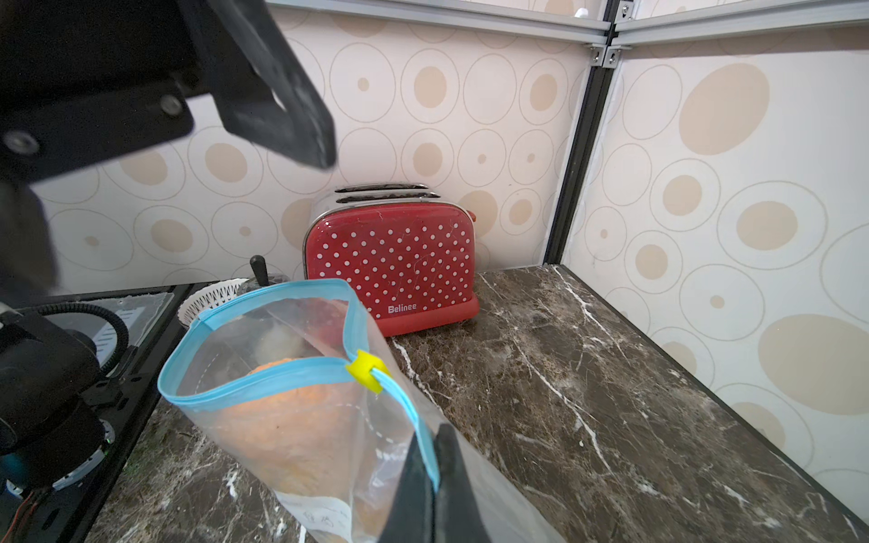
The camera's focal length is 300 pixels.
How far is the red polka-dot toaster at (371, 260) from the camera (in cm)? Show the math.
Real size ~ 24.1 cm
Edges: (303, 265), (474, 253)
Apparent size = sqrt((474 - 303)**2 + (265 - 253)**2) = 171 px
Distance = focal length * real size / apparent size = 300 * 24.1 / 171 = 42.3 cm
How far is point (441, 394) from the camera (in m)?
0.399
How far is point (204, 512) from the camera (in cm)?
28.1
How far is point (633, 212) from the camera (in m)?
0.556
